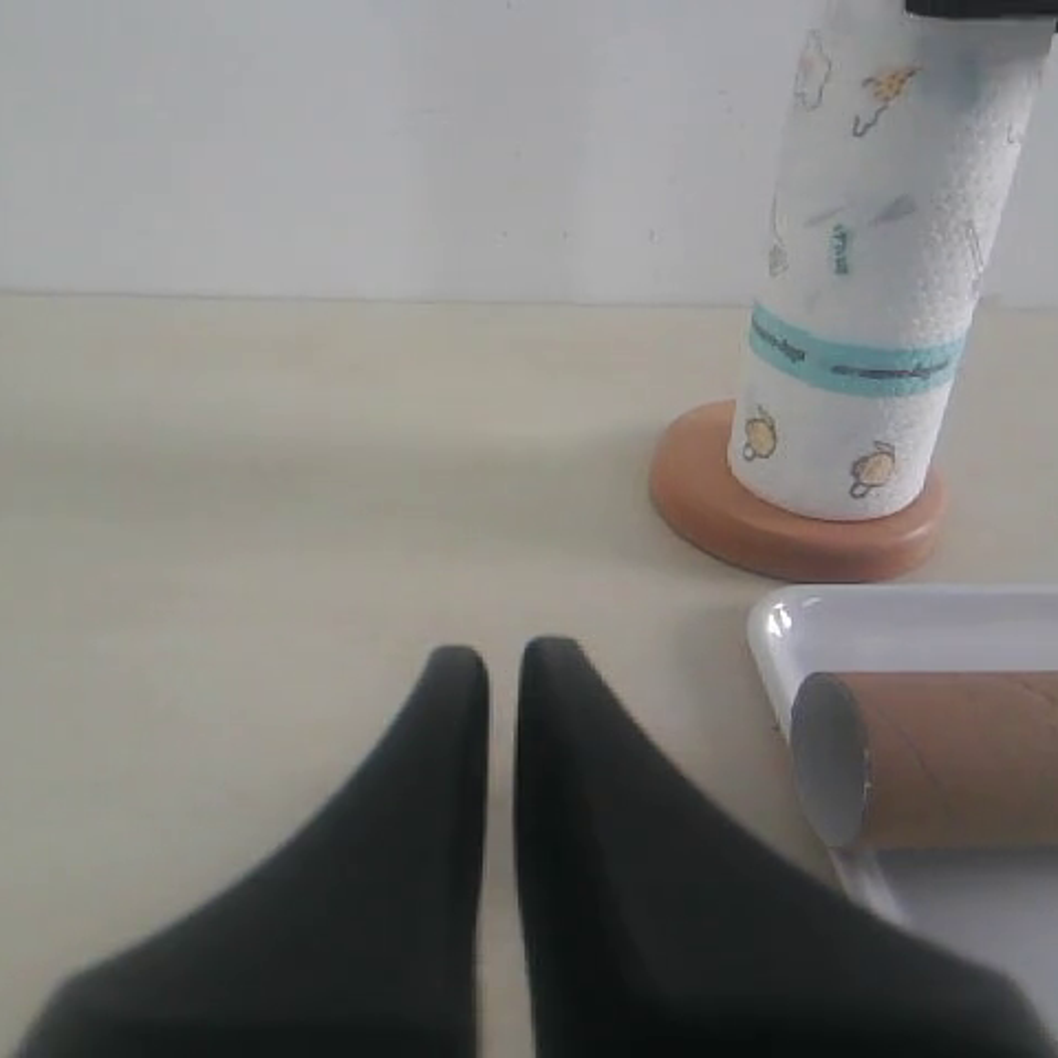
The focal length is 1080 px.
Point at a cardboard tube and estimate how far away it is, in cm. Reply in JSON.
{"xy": [911, 759], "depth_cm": 29.7}
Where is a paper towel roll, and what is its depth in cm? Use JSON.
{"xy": [911, 109], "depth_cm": 34.3}
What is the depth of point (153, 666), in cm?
39.1
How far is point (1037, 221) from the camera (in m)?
0.670
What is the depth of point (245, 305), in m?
0.671
